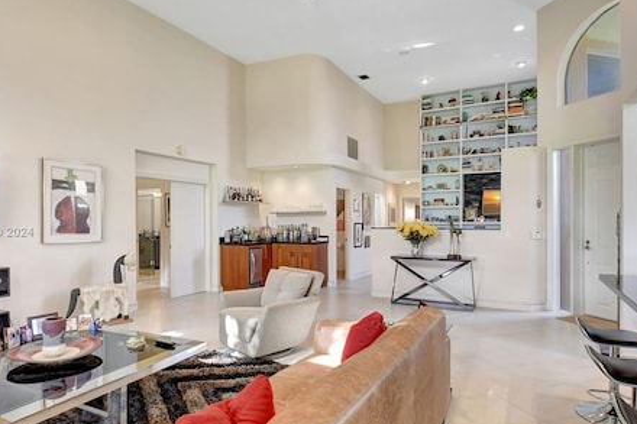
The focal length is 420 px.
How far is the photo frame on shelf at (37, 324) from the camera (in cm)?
299.4
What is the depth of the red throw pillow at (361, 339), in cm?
217.8
